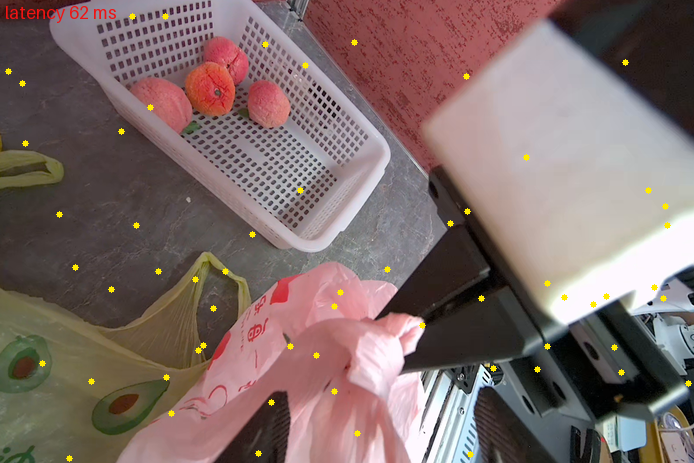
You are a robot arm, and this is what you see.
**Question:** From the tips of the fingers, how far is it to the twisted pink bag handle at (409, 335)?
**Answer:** 2.1 cm.

